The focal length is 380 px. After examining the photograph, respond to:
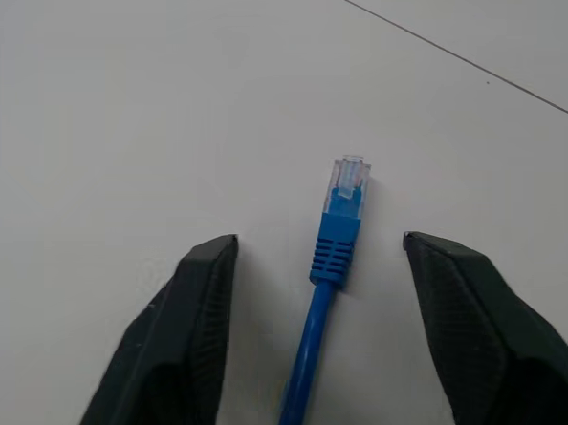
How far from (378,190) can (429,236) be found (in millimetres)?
27

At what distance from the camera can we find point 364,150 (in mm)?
122

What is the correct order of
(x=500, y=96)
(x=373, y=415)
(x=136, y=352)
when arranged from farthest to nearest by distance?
(x=500, y=96)
(x=373, y=415)
(x=136, y=352)

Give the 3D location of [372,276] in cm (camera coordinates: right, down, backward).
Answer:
(2.4, 1.7, -10.3)

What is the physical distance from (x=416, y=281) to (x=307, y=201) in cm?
3.9

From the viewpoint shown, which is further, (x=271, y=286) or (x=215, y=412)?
(x=271, y=286)

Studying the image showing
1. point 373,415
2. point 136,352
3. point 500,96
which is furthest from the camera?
point 500,96

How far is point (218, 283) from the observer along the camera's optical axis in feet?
0.251

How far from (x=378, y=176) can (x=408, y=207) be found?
1.3 cm

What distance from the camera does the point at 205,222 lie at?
10.9 centimetres

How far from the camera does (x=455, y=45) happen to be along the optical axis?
154 mm

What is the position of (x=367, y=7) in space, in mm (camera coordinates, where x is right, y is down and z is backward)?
(37, -91, -165)

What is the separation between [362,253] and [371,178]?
0.025 meters

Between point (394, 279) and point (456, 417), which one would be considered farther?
point (394, 279)

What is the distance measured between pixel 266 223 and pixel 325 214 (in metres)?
0.018

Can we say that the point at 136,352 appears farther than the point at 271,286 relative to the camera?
No

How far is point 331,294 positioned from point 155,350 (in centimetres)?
4.9

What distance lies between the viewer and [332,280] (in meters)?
0.095

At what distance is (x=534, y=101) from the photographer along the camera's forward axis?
0.466 ft

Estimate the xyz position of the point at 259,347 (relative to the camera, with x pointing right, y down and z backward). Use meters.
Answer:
(-0.006, 0.034, -0.094)

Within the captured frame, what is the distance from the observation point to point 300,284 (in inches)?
4.00

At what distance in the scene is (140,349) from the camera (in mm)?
62

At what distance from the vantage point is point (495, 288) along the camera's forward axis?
0.067m
